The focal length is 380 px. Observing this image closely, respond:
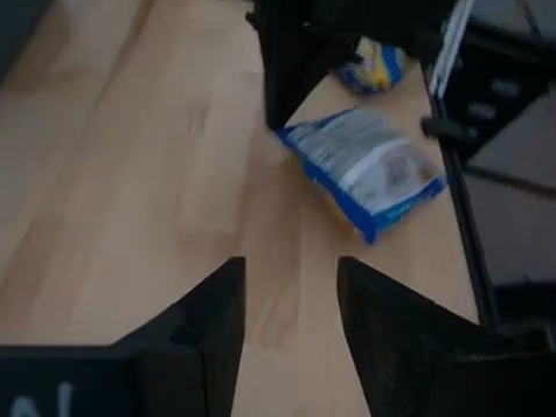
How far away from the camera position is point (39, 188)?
0.248 meters

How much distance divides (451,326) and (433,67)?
1.492ft

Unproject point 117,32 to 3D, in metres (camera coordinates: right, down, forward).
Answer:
(-0.157, -0.172, 0.362)

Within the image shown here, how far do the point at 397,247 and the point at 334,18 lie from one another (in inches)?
7.12

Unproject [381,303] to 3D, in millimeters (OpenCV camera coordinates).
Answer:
(20, 19, 76)

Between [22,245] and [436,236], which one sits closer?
[22,245]

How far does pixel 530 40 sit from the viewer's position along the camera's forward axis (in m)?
0.560

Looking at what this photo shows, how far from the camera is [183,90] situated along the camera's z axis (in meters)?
0.341

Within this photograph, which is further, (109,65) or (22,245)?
(109,65)

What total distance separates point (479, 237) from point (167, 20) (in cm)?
37.6

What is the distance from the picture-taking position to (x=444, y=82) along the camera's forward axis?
45.2 cm

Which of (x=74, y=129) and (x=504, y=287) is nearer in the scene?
(x=74, y=129)

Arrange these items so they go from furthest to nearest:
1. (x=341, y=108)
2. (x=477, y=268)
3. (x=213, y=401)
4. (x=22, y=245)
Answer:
(x=341, y=108), (x=477, y=268), (x=22, y=245), (x=213, y=401)

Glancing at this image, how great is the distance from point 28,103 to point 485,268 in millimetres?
398

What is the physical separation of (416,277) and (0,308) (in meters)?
0.281

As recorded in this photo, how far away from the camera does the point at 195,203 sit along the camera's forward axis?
278 millimetres

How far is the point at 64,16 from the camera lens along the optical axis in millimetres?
354

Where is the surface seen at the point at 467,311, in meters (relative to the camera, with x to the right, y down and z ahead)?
(0.147, 0.080, 0.297)

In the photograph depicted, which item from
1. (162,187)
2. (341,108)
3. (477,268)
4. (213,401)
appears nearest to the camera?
(213,401)

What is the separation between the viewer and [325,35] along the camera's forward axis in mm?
230

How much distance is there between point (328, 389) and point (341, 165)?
152 mm

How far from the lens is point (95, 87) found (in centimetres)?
31.4

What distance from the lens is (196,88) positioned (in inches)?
13.67
